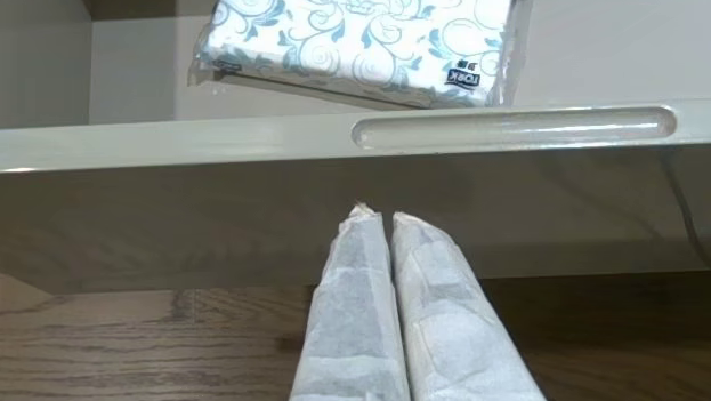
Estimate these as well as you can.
camera-to-surface at <651, 239> distance (mm) = 403
distance camera to the surface at <39, 191> (mm) = 311
distance from the surface at <651, 239> to the surface at <245, 23> (mm) = 289
the surface at <50, 318> depth from viewpoint (mm) = 871
depth of the surface at <245, 23> (mm) = 506
the surface at <39, 33> z-depth (mm) = 439
